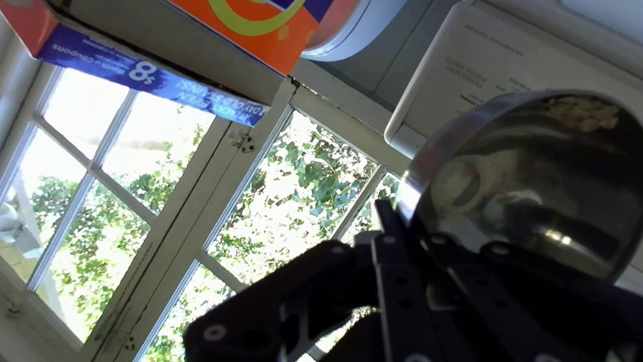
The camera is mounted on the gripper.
Is the surface at 112,65 nearer than 46 centimetres to the camera or not?
yes

So how far is the surface at 581,237 from the surface at 302,261?
14.2 centimetres

Depth of the surface at 152,264 from the viewer?
86.1 centimetres

In this picture, how far from the camera is the surface at 421,121?
40.4 centimetres

